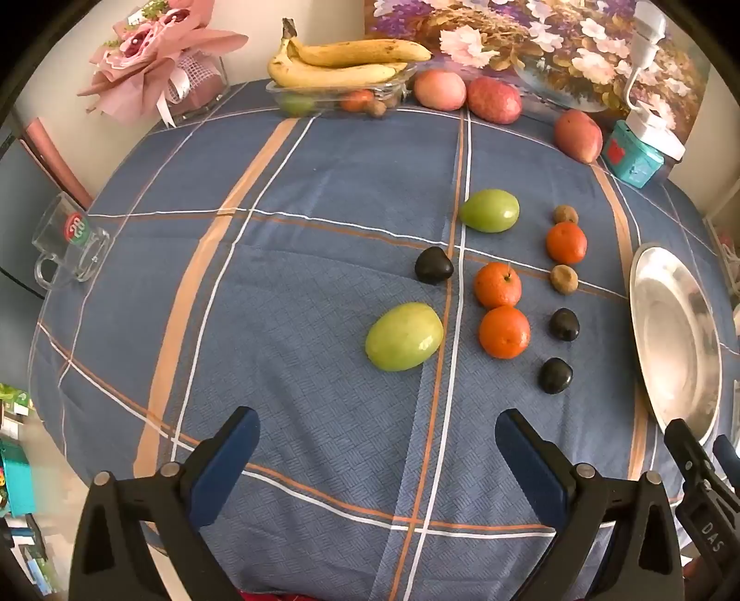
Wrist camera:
pixel x=554, y=426 depth estimate (centimetres) = 16.8
which farther pixel x=463, y=241 vs pixel x=398, y=149 = pixel x=398, y=149
Euclidean distance pixel x=554, y=426 to pixel x=174, y=219 (centimetres) = 41.0
distance camera to pixel x=282, y=173 (centimetres) = 25.4
pixel x=174, y=219 vs pixel x=158, y=312 depth delta (centimetres) = 3.7
range to pixel x=286, y=90 (centimetres) = 25.2
3D distance between pixel x=286, y=90 and pixel x=282, y=173 (centimetres) = 13.6
